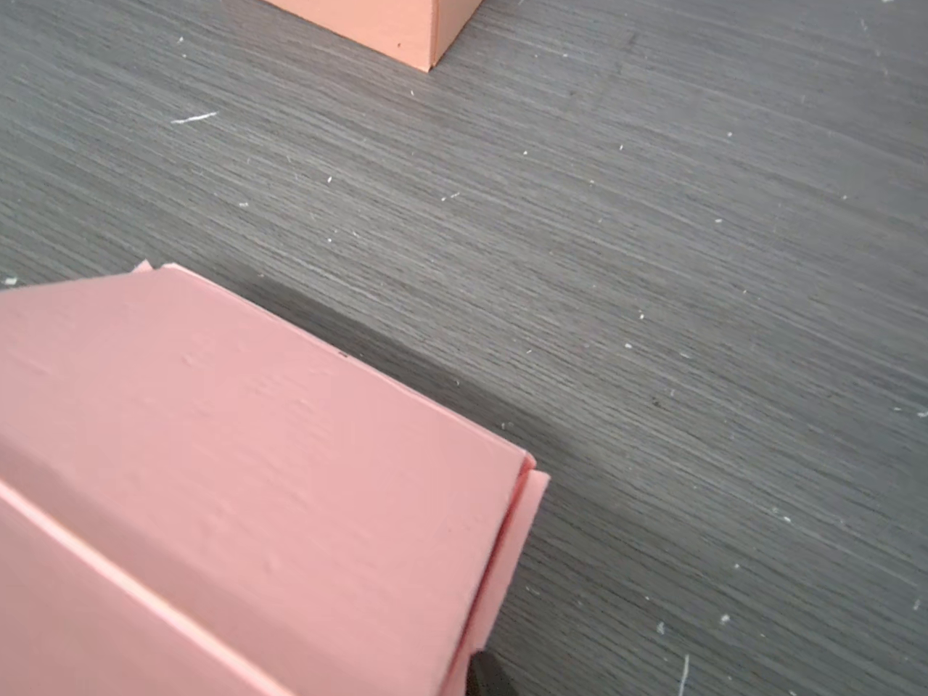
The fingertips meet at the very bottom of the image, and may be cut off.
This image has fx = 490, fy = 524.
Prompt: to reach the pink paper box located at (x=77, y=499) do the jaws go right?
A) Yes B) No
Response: B

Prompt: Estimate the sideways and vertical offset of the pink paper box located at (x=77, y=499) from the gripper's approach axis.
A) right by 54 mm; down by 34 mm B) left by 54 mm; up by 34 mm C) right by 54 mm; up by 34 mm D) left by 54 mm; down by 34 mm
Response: B

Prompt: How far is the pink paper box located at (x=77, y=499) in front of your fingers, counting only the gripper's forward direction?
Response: 8 mm.

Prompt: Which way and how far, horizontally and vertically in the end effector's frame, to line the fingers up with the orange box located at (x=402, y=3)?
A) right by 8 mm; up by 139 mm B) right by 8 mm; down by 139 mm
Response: A

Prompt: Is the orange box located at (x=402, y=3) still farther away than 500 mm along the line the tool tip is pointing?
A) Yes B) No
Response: B

